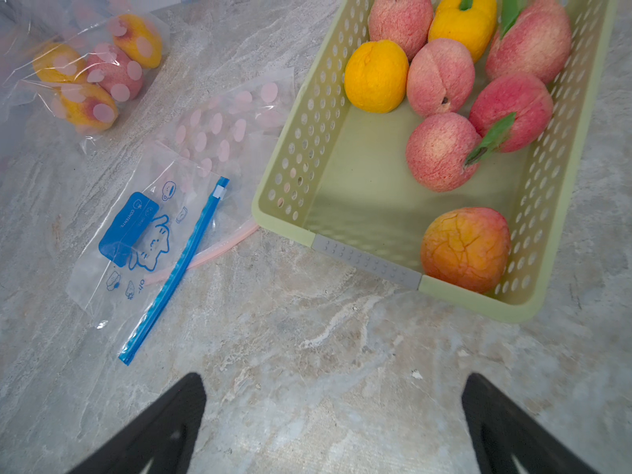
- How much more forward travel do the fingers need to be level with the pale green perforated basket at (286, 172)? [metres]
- About 0.185 m
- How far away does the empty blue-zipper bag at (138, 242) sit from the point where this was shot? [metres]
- About 0.360 m
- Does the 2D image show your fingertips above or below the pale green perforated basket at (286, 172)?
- Below
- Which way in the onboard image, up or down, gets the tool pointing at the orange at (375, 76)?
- Up
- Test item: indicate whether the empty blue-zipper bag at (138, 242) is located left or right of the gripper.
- Left
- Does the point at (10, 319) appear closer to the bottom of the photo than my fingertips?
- No
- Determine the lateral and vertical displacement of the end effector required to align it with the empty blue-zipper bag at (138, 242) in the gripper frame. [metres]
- Left: 0.270 m and down: 0.079 m
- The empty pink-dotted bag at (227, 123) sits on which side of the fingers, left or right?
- Left
